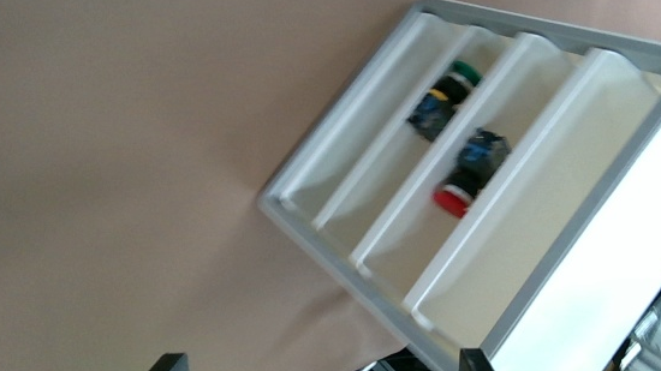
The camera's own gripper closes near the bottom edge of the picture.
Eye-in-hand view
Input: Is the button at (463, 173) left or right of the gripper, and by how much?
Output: 4.1 in to the right
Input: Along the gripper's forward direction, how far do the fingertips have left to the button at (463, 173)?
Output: Approximately 10.0 in
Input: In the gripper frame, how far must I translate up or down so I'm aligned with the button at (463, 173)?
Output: 2.0 in up
